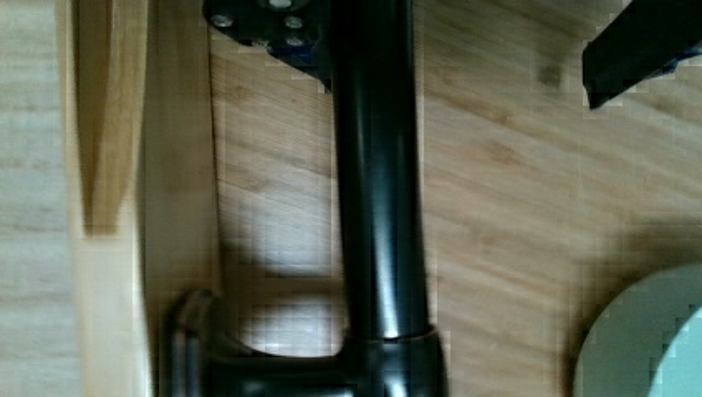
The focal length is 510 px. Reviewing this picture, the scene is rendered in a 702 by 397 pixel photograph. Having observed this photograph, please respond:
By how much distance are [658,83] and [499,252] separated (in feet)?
0.318

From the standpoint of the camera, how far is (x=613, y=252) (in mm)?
212

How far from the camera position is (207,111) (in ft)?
0.598

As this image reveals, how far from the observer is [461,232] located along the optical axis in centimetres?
20.6

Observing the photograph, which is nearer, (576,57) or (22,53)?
(22,53)

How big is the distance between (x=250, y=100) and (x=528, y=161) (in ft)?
0.373

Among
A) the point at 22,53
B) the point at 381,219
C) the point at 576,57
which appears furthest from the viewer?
the point at 576,57

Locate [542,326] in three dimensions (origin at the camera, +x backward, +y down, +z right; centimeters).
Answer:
(-20.9, 5.5, 7.5)

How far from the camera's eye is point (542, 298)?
20.9 centimetres

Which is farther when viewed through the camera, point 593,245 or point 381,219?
point 593,245

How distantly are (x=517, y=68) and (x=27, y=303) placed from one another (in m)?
0.207

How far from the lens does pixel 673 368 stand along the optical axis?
0.159 m

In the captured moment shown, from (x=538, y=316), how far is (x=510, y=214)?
1.71 inches

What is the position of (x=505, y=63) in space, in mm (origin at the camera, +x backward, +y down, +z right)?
(-207, -53, 60)

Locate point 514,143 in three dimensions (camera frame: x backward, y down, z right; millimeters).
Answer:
(-208, -20, 63)

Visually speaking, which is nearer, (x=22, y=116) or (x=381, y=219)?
(x=381, y=219)

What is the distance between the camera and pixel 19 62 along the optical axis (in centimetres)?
18.5

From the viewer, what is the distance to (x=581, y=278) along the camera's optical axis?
211 millimetres

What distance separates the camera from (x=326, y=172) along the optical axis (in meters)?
0.199

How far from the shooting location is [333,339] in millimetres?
200

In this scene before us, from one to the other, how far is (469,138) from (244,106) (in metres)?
0.090

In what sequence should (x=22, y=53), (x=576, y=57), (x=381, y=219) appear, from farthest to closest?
(x=576, y=57) > (x=22, y=53) > (x=381, y=219)
